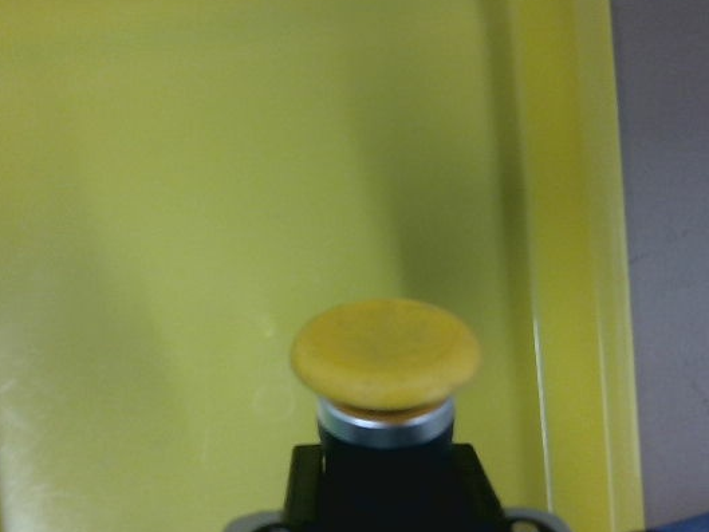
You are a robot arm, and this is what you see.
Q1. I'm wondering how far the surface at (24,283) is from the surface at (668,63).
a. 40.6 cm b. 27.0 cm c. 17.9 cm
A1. b

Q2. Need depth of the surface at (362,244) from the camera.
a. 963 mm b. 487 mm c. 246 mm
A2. c

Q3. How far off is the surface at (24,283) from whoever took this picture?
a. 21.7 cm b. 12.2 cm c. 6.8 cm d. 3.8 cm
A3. a

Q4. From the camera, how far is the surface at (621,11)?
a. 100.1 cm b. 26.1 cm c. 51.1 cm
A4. b

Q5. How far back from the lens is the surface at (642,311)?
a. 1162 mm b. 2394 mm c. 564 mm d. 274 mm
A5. d

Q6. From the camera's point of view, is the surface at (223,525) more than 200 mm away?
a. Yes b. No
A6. a

